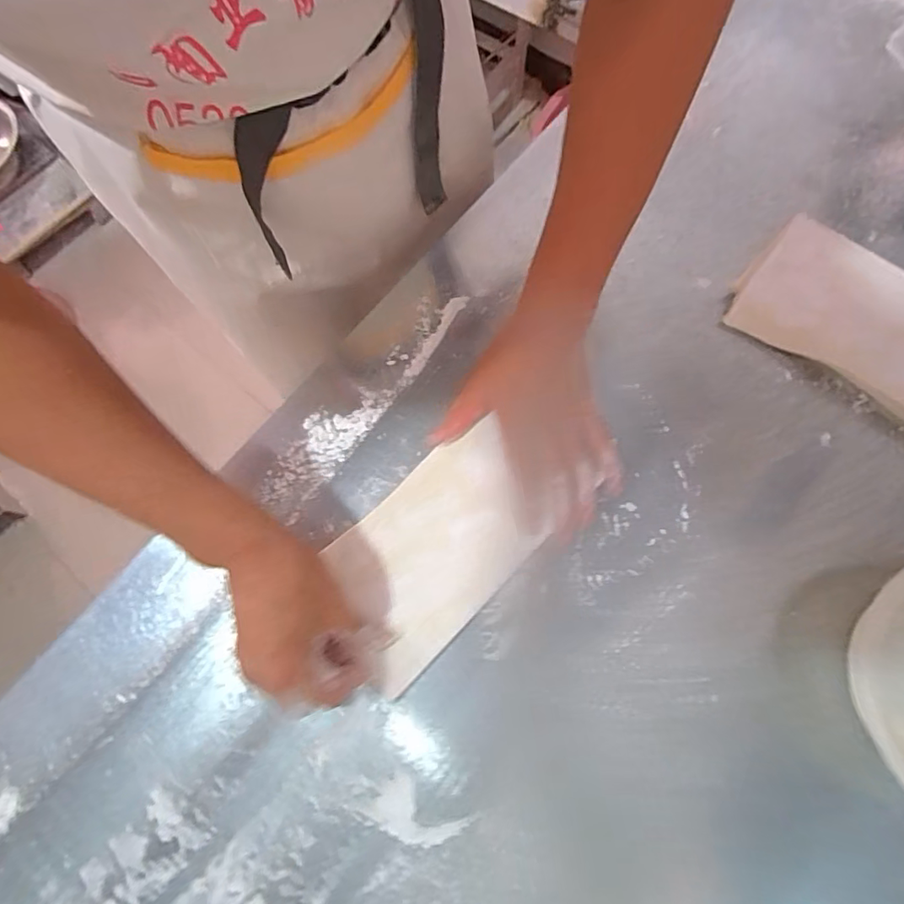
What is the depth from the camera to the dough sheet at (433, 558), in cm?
43.9
